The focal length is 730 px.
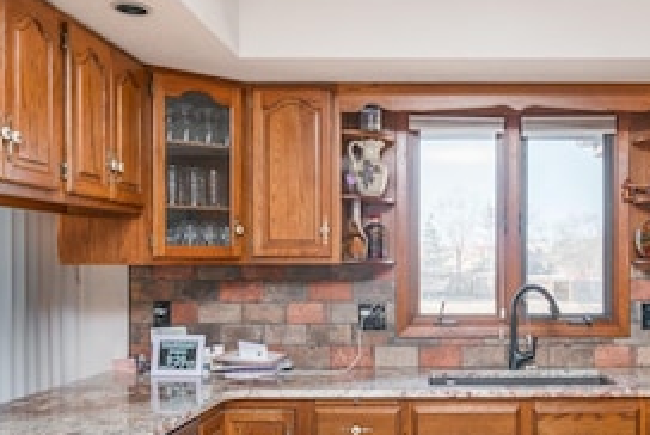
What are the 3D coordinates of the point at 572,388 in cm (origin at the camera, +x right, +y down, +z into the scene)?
(98, 68, 271)

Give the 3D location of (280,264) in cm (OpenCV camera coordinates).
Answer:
(-18, 22, 335)

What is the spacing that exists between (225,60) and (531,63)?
1225 millimetres

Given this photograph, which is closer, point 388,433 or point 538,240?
point 388,433

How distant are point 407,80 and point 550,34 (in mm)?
680

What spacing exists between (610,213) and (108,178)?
2194 millimetres

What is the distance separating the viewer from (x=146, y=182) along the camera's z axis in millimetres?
3222

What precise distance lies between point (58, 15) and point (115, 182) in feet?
2.11

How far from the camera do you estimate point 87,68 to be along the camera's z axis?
2.80 m

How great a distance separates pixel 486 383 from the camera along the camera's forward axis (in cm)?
313

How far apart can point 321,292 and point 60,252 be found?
1.11 meters

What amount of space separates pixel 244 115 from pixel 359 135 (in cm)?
51

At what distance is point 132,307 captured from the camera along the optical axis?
12.1 ft

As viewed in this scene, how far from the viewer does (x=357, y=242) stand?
10.9ft

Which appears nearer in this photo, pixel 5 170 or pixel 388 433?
pixel 5 170

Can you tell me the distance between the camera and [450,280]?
137 inches

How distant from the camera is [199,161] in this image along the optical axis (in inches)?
132

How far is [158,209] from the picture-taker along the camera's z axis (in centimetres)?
323

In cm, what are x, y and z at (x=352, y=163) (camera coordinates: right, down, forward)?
(14, -24, 338)

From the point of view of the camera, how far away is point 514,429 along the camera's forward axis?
2.73 metres

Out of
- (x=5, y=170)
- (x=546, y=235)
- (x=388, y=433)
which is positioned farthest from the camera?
(x=546, y=235)

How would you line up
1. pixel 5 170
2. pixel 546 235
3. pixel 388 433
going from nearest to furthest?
1. pixel 5 170
2. pixel 388 433
3. pixel 546 235
